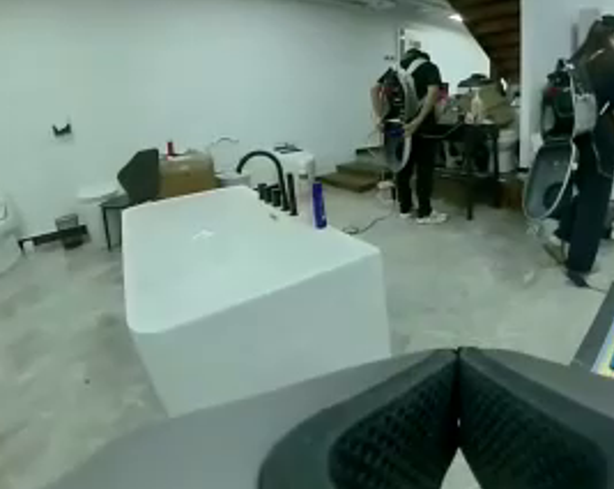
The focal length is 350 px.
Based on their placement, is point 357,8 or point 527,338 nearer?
point 527,338

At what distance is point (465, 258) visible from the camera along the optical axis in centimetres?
217.6

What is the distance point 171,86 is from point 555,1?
415.0 centimetres

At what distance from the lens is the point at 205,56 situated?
3693 mm

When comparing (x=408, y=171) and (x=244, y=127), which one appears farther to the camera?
(x=244, y=127)

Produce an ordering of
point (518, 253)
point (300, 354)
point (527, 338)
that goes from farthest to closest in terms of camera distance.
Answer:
point (518, 253) → point (527, 338) → point (300, 354)

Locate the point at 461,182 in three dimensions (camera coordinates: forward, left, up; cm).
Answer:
(311.4, -146.8, 59.6)

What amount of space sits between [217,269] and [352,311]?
1.493 ft

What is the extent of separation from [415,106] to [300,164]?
1.83 m

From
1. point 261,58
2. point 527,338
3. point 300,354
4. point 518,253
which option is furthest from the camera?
point 261,58

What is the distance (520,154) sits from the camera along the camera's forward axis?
2777 mm

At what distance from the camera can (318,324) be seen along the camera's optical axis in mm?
1124

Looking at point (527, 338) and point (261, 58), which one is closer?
point (527, 338)

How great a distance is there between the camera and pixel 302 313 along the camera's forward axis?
1.08 meters

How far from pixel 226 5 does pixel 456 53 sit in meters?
3.56

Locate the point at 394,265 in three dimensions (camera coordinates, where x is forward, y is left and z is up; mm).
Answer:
(2297, -566, -147)

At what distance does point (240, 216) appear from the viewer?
1740mm

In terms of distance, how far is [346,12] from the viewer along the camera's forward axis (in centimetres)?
417.5

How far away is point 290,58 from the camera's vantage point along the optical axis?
412.4 centimetres

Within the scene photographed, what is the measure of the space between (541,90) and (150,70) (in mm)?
3985

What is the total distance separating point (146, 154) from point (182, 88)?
1252 millimetres

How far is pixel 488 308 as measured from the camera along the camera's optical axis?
1.64 metres

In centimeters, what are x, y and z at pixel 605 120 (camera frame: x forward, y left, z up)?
(123.6, -148.7, 62.4)
